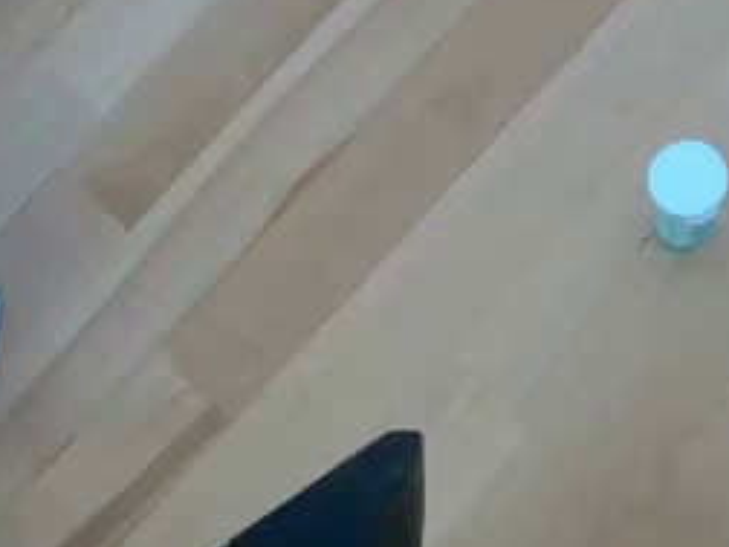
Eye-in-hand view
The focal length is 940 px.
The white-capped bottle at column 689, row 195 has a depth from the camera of 30.2 cm.
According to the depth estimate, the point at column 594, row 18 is 38.6 cm from the camera.
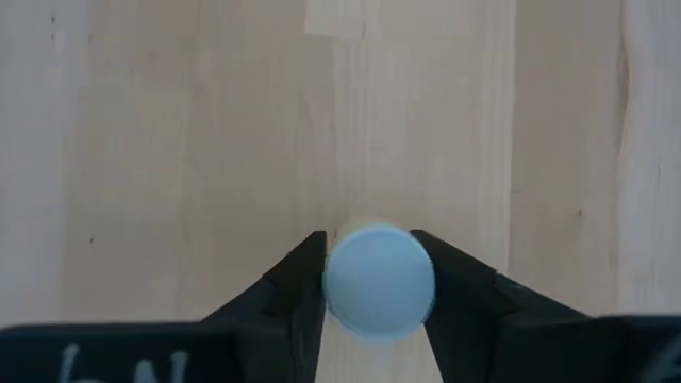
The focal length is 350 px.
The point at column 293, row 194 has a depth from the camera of 14.8 cm.
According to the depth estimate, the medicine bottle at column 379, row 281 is 8.1 cm from the camera.
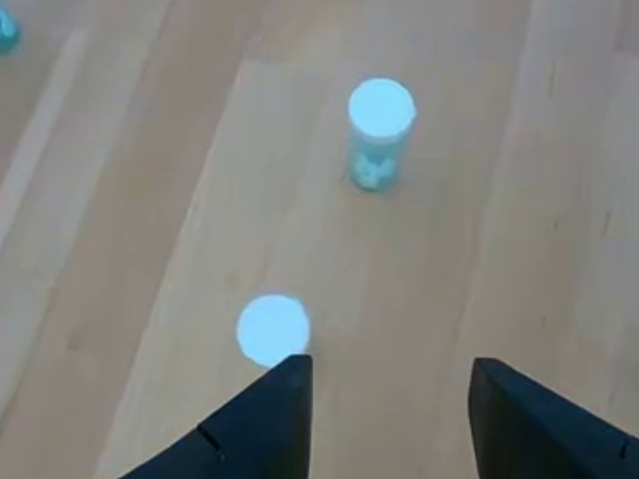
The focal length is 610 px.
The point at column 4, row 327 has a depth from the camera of 28.4 cm.
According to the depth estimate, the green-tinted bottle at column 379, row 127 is 24.2 cm from the camera.
